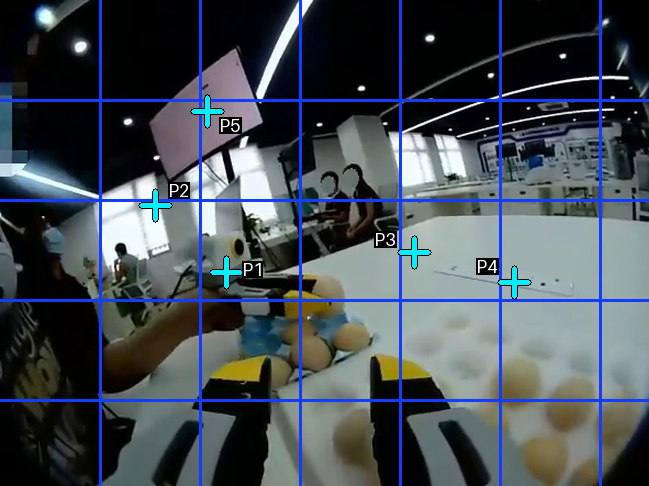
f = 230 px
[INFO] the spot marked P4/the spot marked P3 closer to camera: The spot marked P4
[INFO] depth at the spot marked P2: 382.1 cm
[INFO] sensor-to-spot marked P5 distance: 70.4 cm
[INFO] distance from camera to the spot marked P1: 26.0 cm
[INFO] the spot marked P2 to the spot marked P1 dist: 497.3 cm
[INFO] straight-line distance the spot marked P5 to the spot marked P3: 88.4 cm
